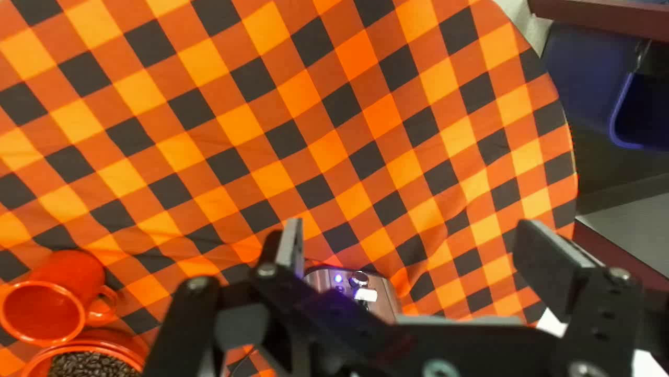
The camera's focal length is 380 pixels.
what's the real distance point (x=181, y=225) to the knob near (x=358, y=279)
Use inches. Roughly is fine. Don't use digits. nine inches
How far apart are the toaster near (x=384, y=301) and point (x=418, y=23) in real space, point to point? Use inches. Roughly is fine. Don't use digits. thirteen inches
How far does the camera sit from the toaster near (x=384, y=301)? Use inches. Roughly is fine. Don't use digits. nineteen inches
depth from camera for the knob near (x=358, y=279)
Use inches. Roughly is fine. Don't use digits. twenty inches
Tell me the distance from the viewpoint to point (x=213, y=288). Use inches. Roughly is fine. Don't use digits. four inches
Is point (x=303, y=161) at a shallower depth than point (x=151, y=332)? yes
